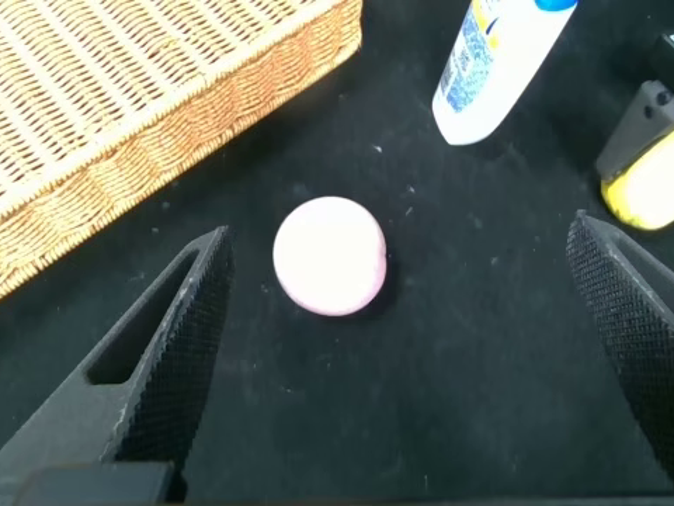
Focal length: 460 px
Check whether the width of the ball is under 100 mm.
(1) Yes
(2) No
(1) Yes
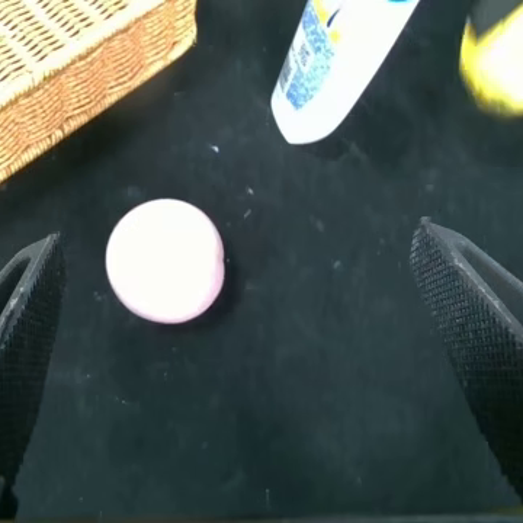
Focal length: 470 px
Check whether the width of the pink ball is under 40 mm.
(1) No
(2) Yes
(1) No
